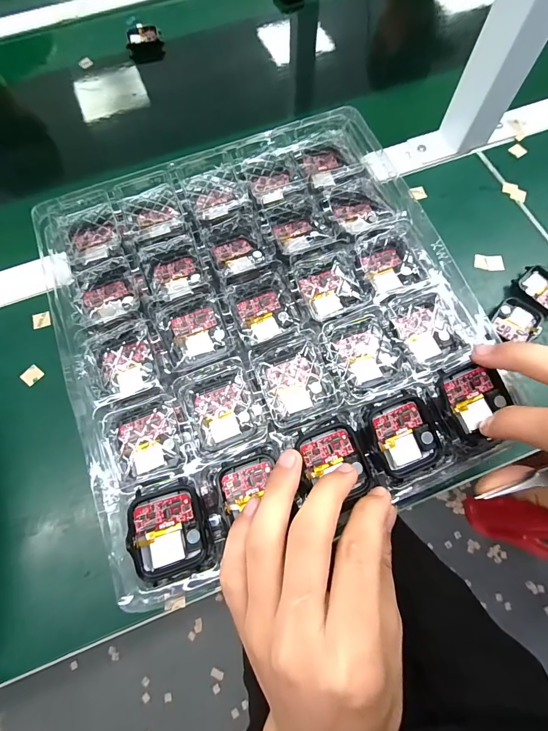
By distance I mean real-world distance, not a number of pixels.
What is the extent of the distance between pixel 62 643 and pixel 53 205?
0.32m

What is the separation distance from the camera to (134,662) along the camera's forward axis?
80.4 cm

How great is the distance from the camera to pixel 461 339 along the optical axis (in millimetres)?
231

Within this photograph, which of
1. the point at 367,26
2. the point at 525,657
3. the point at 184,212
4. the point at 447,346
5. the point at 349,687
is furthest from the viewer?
the point at 367,26

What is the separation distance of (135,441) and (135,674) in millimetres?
930

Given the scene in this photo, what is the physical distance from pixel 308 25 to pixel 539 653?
1436 mm

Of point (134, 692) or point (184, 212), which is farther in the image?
point (134, 692)

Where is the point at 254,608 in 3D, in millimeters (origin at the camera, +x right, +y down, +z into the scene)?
(-9, 115, 162)

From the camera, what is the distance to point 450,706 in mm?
308

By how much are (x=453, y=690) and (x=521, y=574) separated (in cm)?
75.5

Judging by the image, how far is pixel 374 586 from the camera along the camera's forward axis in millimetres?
150

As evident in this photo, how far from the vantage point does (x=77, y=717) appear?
768 millimetres

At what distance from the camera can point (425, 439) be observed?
20.4 cm

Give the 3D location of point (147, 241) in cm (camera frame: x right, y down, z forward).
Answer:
(-9.3, -9.2, 25.3)

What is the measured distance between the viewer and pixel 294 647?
144mm

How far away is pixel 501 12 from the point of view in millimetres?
286

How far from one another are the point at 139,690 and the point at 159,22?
1330 millimetres

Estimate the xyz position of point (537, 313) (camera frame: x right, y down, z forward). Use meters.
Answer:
(0.236, -0.047, 0.306)

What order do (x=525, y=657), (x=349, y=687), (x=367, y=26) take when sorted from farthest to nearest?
(x=367, y=26), (x=525, y=657), (x=349, y=687)

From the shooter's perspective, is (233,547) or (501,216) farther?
(501,216)

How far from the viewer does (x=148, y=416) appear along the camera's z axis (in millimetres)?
210

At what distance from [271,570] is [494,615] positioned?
1009 millimetres
